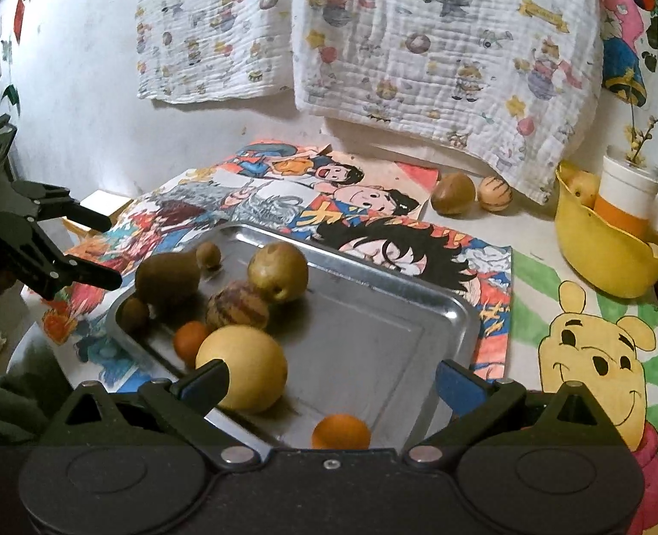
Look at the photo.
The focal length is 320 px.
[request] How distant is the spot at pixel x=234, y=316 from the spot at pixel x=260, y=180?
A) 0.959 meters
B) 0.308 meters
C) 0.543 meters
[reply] B) 0.308 meters
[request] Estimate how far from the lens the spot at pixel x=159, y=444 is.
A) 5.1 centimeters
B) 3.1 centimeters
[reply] A) 5.1 centimeters
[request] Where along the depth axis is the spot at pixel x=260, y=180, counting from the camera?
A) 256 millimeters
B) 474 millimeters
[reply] B) 474 millimeters
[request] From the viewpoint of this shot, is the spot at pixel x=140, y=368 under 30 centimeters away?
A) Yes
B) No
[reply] A) Yes
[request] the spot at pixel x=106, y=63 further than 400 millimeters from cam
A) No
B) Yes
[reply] B) Yes
